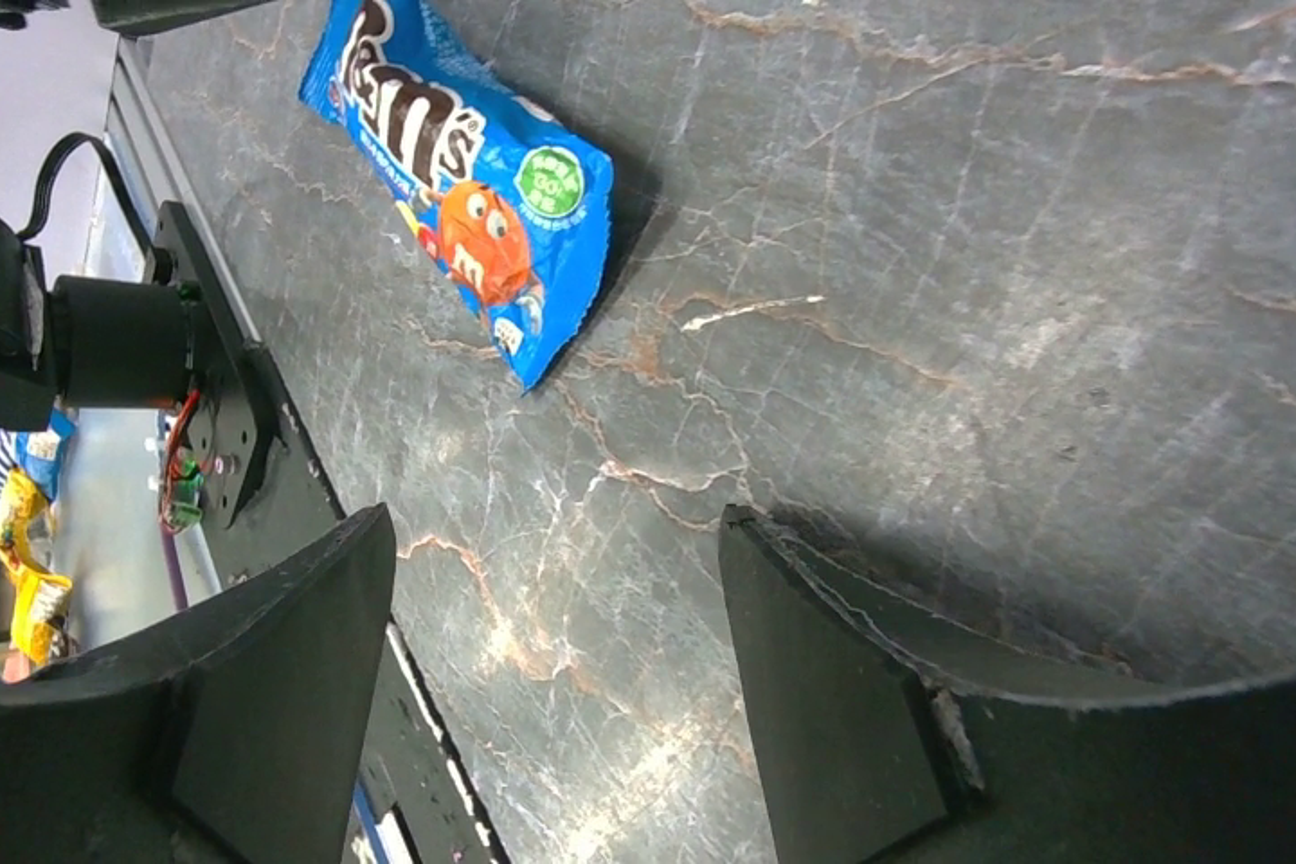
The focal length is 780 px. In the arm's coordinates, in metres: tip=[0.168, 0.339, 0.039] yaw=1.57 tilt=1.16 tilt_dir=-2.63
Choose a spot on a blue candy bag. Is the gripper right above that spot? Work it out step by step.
Blue candy bag: at (501, 180)
Where the gripper would land: (665, 514)
Error right in the picture ~ -0.030 m
Error up in the picture ~ 0.077 m
Picture right, in the arm's axes = (cos(yaw), sin(yaw)) = (cos(1.57), sin(1.57)) = (0.001, 1.000)
Picture up, in the arm's axes = (-sin(yaw), cos(yaw)) = (-1.000, 0.001)
Move = error right * picture right + error up * picture up = -0.030 * (0.001, 1.000) + 0.077 * (-1.000, 0.001) = (-0.077, -0.030) m
Goal = tip + move = (0.168, 0.339) + (-0.077, -0.030) = (0.091, 0.309) m
Length of the move = sqrt((-0.077)**2 + (-0.030)**2) = 0.083 m
Lined up (within 0.02 m)? 0.083 >= 0.02, so no
